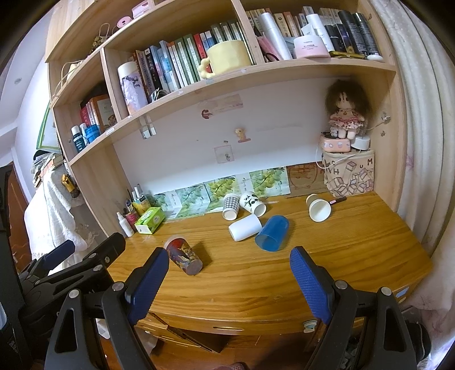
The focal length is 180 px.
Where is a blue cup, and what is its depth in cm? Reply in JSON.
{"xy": [273, 231], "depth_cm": 44.5}
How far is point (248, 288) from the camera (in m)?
0.38
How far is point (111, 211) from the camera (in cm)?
69.2
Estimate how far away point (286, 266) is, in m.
0.40
